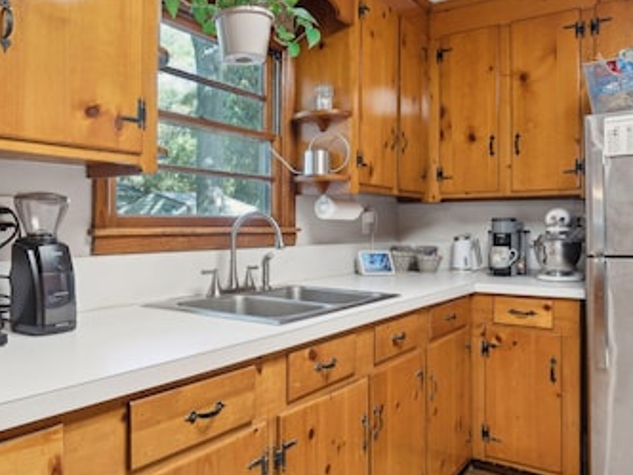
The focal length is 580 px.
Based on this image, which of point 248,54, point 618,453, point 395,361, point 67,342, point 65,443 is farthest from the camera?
point 618,453

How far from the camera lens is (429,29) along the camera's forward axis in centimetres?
336

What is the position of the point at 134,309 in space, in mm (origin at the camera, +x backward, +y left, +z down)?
(-1694, 551, 218)

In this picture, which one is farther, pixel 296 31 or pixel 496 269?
pixel 496 269

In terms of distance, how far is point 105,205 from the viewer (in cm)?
171

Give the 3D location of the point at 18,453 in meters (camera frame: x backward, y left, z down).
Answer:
(-0.84, 0.45, 0.33)

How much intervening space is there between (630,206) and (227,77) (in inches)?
64.6

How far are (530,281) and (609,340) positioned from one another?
509 millimetres

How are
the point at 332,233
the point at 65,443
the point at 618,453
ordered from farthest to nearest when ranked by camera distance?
1. the point at 332,233
2. the point at 618,453
3. the point at 65,443

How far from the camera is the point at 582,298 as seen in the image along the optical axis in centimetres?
259

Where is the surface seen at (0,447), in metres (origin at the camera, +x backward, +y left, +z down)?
(-0.82, 0.47, 0.31)

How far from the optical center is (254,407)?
1.36 metres

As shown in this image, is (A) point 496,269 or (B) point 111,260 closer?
(B) point 111,260

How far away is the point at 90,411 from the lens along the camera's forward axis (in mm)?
968

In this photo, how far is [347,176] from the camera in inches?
100

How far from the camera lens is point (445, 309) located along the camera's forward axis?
2502 millimetres

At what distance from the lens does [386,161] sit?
286 cm

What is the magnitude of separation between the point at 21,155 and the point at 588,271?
84.6 inches

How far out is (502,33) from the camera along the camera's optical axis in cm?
317

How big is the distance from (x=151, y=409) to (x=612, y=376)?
2.01 meters

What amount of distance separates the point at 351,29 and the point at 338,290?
1.15 m

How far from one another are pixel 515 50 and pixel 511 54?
2 centimetres

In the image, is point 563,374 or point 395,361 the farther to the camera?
point 563,374
